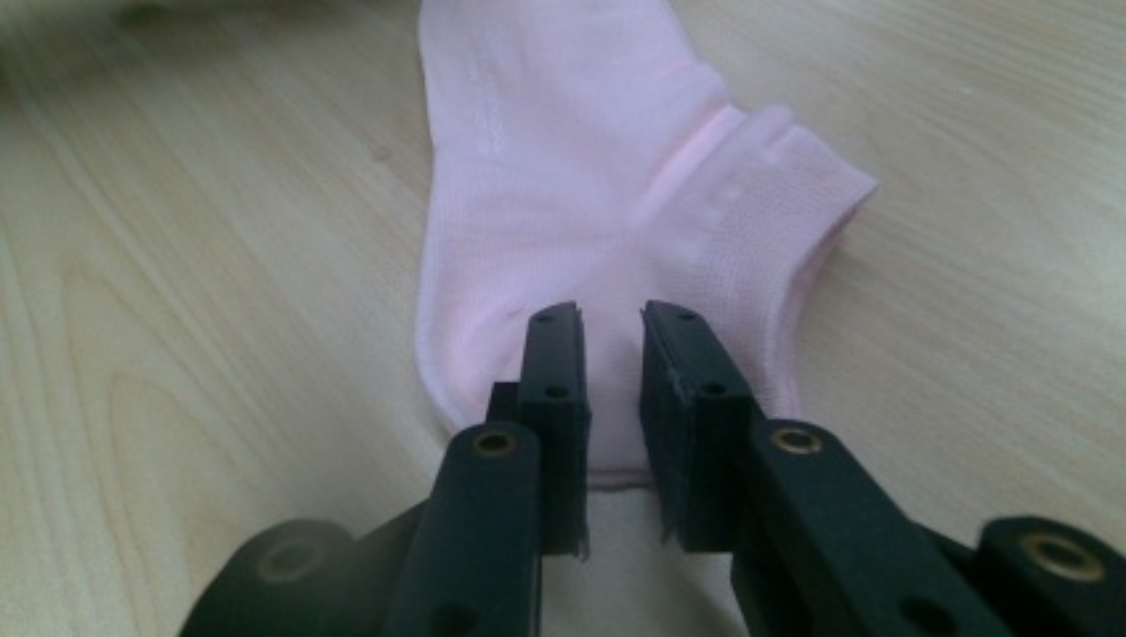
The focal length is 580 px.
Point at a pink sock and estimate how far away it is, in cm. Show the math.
Pixel: (622, 195)
Edges: (429, 241), (830, 244)
Apparent size = √((830 − 429)² + (244 − 241)²) = 401 px
True size ≈ 8.1 cm
Distance = focal length × true size / apparent size = 580 × 8.1 / 401 = 11.7 cm
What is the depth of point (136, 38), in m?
0.20
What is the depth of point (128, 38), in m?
0.20
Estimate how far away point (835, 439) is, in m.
0.07
